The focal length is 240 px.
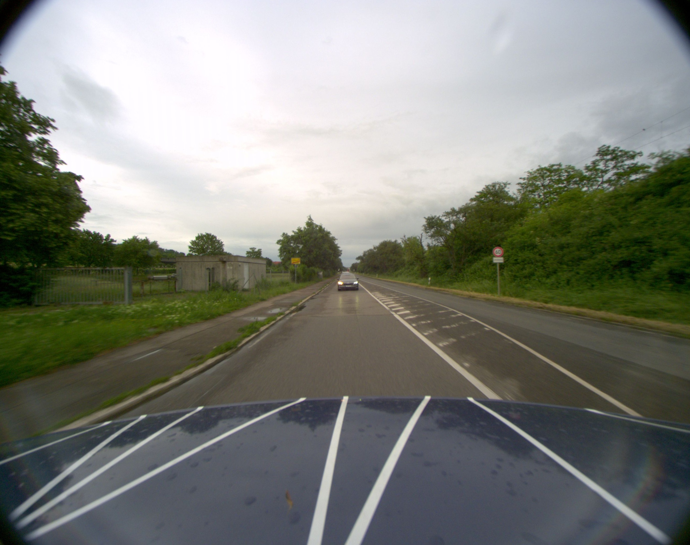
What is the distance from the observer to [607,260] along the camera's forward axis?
11381 millimetres

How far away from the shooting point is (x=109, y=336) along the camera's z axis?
530 centimetres

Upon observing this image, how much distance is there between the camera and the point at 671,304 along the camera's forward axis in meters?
7.64

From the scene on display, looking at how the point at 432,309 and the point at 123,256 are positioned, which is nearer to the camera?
the point at 432,309

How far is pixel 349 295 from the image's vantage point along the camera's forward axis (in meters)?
16.0

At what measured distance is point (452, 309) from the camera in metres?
9.88

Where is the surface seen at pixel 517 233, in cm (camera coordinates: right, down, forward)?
(1256, -305, 1776)

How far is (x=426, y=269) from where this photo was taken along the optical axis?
34924mm

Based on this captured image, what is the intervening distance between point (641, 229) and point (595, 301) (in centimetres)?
432

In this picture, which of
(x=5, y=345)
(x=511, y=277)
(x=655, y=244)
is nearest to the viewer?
(x=5, y=345)

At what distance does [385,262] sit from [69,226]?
58773 millimetres

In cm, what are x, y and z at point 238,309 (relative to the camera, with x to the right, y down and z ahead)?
(-485, 154, 1092)

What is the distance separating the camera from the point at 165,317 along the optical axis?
874cm

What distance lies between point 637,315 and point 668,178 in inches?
359

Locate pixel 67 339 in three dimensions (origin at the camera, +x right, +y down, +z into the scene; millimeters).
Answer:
(-5538, 1279, 4808)

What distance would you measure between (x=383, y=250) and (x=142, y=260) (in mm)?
60690

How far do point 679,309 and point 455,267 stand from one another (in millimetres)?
18086

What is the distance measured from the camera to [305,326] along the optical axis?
764 cm

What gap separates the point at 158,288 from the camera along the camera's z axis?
18.6 m

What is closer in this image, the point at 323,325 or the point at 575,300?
the point at 323,325

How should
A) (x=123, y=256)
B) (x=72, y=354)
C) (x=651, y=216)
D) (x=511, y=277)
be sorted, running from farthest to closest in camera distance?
(x=123, y=256) > (x=511, y=277) > (x=651, y=216) > (x=72, y=354)

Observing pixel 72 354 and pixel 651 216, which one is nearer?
pixel 72 354

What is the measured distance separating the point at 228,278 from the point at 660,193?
28.8 m
